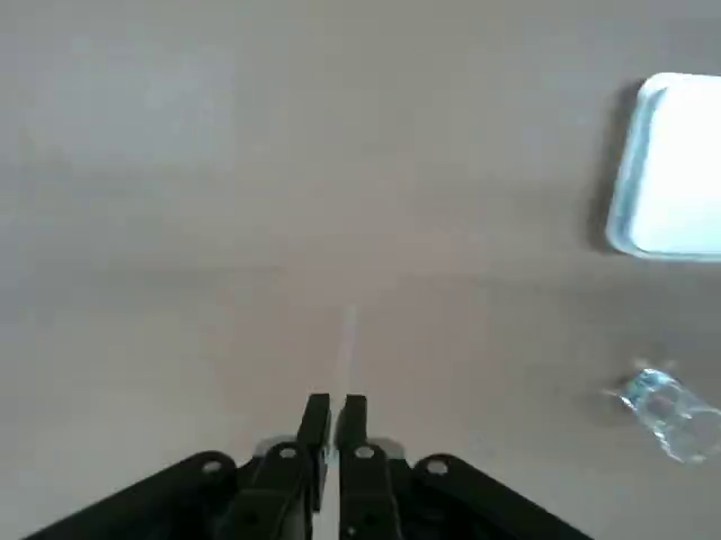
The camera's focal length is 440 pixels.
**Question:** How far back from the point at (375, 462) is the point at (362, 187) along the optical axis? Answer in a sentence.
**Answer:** Relative to the camera, the point at (362, 187) is deeper than the point at (375, 462) by 30.1 cm.

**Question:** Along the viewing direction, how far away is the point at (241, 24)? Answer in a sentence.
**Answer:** Along the camera's viewing axis, the point at (241, 24) is 36.7 cm out.

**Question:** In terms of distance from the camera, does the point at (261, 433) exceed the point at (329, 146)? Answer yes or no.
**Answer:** Yes.

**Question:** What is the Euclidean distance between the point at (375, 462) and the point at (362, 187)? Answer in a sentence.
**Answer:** The segment joining the point at (375, 462) and the point at (362, 187) has a length of 32.7 cm.

